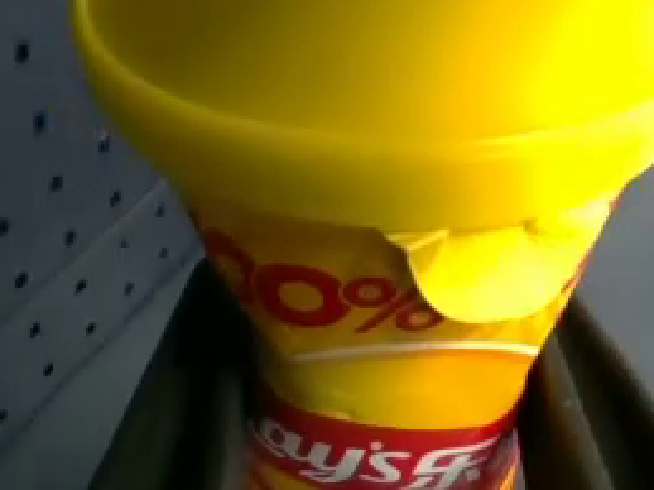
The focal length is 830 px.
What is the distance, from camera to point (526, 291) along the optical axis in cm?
8.0

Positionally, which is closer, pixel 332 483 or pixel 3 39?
pixel 332 483

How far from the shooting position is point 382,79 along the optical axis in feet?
0.215

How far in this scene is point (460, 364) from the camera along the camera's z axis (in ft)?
0.284

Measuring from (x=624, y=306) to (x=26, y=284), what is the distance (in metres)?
0.251

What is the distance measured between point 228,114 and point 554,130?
2.6 centimetres

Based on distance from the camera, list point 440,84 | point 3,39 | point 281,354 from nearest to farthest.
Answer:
point 440,84 < point 281,354 < point 3,39

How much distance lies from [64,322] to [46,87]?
9.3 centimetres

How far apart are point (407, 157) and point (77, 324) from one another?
11.03 inches

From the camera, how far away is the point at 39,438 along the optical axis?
0.307 metres

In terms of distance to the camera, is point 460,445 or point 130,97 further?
point 460,445

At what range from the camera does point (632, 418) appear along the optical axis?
0.090 m

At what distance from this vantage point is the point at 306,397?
0.302 feet

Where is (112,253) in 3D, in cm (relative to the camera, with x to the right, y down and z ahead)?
(-8.7, 0.4, 33.0)

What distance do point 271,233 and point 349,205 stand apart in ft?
0.037

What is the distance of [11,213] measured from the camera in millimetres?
275

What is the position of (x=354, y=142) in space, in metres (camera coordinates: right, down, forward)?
(0.002, -0.008, 0.065)

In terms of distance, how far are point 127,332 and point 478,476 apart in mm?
265

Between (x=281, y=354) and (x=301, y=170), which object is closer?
(x=301, y=170)

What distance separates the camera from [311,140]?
66 mm

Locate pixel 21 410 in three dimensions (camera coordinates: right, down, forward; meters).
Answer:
(-0.117, 0.063, 0.306)

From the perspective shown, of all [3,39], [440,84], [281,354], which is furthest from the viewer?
[3,39]

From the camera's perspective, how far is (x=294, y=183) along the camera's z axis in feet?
0.225
